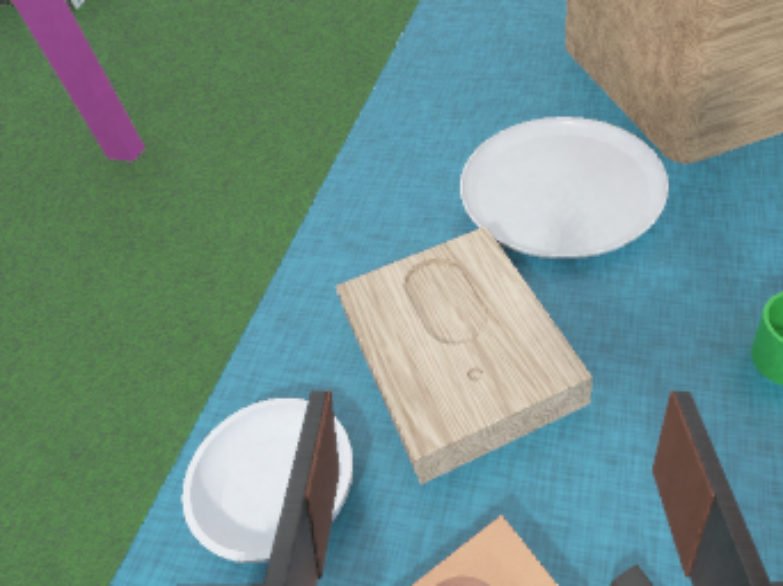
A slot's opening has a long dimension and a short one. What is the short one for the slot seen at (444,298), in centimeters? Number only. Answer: 4.0
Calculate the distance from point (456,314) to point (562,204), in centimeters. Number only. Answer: 13.8
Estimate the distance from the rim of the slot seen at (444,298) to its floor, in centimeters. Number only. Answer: 0.6
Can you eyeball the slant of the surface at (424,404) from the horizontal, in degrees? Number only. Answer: 0
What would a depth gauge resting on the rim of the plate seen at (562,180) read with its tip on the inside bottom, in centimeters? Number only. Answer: 0.9
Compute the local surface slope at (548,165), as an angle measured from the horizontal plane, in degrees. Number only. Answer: 0
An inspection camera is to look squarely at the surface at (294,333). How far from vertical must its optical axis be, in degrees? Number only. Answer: 0
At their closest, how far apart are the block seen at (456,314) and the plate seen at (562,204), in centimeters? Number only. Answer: 0.7
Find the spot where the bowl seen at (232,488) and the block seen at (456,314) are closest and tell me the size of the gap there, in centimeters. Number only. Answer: 2.7
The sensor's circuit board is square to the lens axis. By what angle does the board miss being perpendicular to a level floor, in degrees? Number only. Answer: 50
